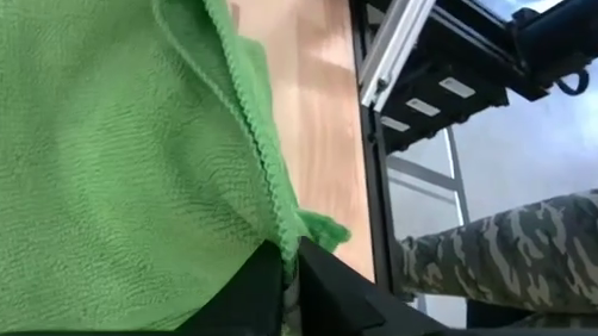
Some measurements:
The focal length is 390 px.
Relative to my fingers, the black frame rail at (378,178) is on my right.
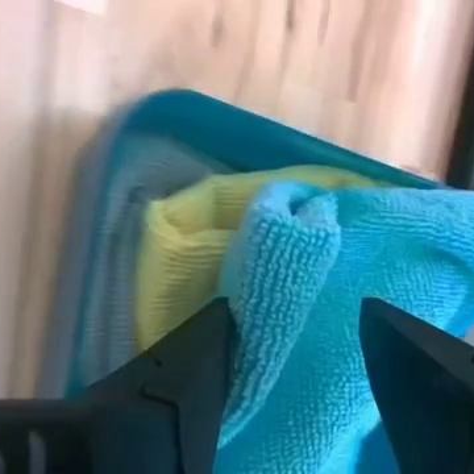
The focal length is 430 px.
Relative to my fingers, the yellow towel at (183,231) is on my left.
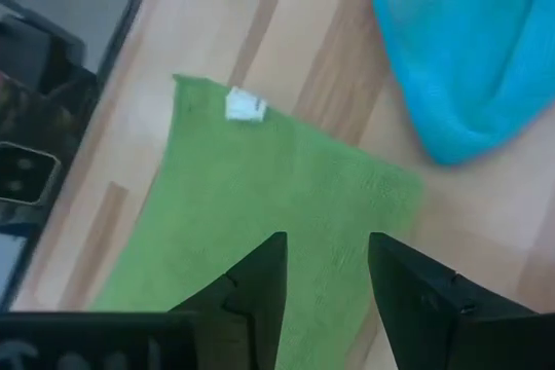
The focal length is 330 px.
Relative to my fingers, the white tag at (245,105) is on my left.
